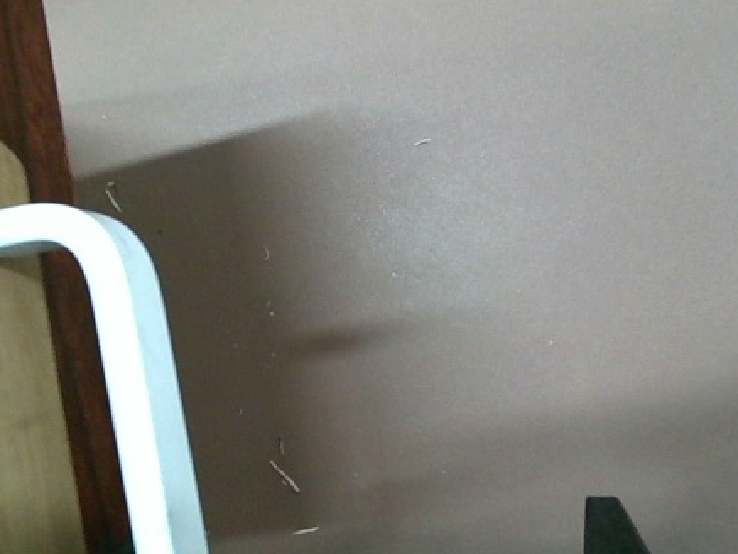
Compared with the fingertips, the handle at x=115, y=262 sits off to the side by 0.050 m left.
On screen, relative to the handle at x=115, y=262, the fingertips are lower.
